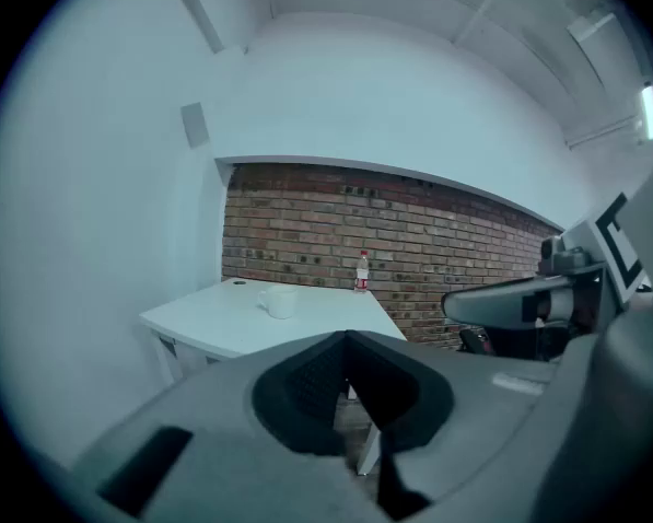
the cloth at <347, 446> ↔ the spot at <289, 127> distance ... no cloth in this image
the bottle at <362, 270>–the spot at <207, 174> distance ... 96.4 centimeters
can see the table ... true
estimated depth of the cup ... 50.5 centimeters
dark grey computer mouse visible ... false
